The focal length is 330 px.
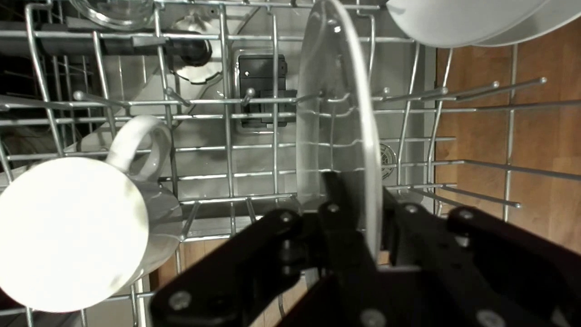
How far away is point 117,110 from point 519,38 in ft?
0.98

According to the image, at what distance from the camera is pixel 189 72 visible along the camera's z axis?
0.29 meters

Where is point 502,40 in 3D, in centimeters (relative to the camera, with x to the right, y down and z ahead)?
(14.7, -8.7, 23.4)

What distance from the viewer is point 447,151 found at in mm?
336

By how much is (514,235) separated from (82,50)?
286 millimetres

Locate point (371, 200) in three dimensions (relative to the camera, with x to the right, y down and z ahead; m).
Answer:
(0.030, 0.014, 0.128)

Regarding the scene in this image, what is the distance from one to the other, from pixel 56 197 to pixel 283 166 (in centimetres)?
17.5

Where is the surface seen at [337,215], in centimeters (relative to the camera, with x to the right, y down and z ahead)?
(1.7, 2.0, 12.7)

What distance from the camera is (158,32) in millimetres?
245

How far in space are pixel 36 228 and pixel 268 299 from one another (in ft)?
0.46

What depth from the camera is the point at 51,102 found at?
24.2 centimetres

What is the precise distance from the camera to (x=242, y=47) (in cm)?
28.9

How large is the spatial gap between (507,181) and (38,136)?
1.310ft

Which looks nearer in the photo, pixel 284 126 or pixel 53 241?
pixel 53 241

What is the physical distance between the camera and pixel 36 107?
249 mm

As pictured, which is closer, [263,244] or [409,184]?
[263,244]

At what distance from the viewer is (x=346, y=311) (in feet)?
0.23

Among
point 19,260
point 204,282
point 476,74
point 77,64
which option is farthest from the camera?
point 476,74

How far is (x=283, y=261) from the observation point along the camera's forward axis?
0.391 ft

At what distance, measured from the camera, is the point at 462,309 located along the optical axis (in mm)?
73

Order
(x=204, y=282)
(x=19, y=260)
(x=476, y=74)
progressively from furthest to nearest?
(x=476, y=74) > (x=19, y=260) > (x=204, y=282)

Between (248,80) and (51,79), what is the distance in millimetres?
156

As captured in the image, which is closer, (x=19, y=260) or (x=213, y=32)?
(x=19, y=260)
